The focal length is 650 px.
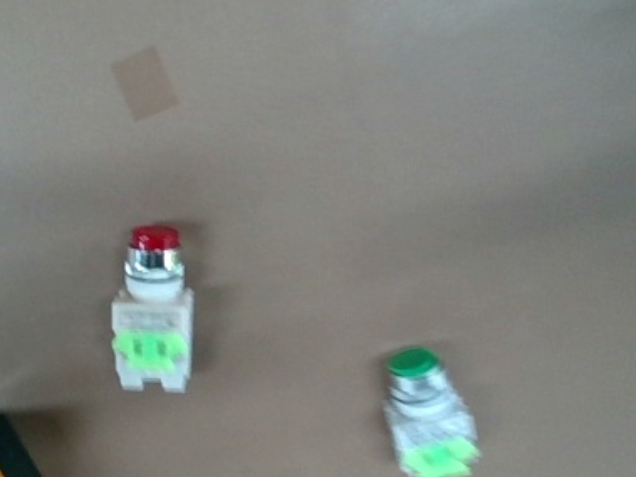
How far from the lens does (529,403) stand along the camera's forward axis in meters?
0.367

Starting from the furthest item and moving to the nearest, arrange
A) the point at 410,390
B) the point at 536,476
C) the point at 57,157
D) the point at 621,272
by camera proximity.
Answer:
the point at 536,476
the point at 621,272
the point at 410,390
the point at 57,157

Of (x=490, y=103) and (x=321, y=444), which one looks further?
(x=321, y=444)

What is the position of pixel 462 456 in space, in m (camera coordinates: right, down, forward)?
(0.073, 0.111, 0.339)

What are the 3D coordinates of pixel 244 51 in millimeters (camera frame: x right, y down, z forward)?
(-35, -88, 307)

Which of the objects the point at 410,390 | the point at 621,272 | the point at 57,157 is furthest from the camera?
the point at 621,272

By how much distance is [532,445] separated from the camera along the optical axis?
0.374 meters

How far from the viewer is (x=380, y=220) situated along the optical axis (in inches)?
13.14

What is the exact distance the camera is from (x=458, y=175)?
0.332 m

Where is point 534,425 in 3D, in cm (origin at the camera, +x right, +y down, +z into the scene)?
(11.8, 10.3, 37.1)

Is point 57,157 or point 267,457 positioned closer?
point 57,157

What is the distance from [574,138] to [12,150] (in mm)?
276

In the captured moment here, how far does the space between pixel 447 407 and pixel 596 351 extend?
0.297ft

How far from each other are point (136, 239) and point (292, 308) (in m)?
0.089

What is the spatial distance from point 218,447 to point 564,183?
0.228 m

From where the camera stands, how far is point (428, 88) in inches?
12.61

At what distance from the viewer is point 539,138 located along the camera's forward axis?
1.089ft

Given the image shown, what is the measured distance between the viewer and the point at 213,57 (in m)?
0.306

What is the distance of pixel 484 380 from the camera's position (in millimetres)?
361

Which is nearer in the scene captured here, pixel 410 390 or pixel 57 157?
pixel 57 157

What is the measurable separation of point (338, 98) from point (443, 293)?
4.50 inches

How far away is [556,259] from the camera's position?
0.348m

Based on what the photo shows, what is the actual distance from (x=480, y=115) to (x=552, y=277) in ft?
0.307
